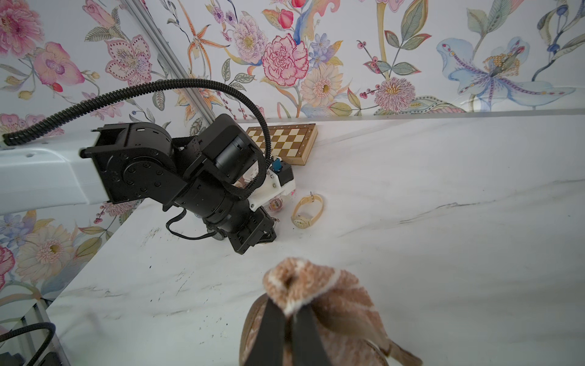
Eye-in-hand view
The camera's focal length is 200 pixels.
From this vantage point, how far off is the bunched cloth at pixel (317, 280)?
7.8 cm
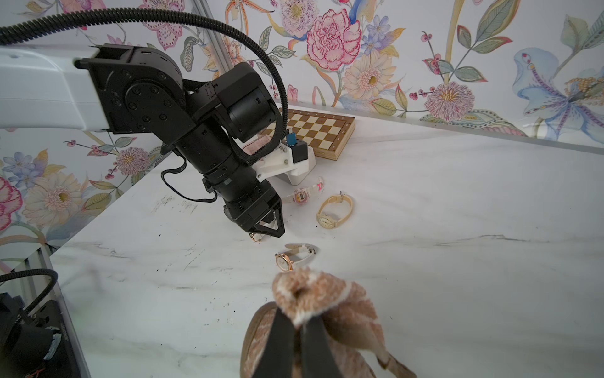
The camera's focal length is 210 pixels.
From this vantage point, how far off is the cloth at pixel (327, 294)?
7.4 cm
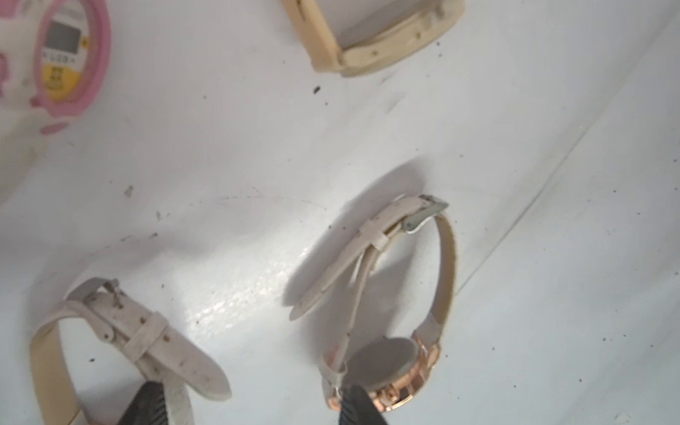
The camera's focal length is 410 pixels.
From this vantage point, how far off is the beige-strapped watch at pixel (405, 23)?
8.4 cm
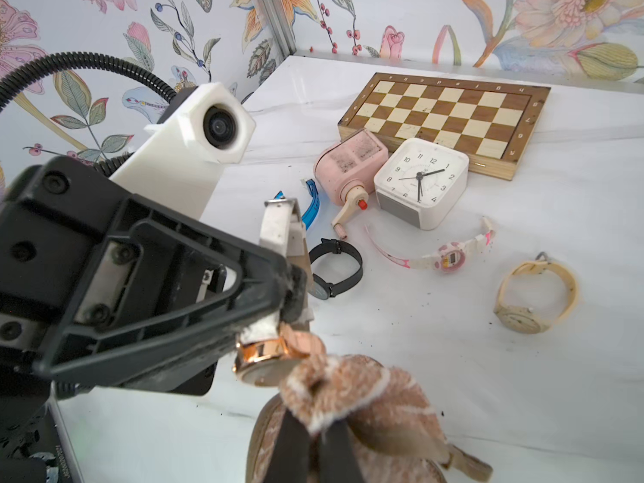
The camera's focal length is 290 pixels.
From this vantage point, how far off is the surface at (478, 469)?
23.0 cm
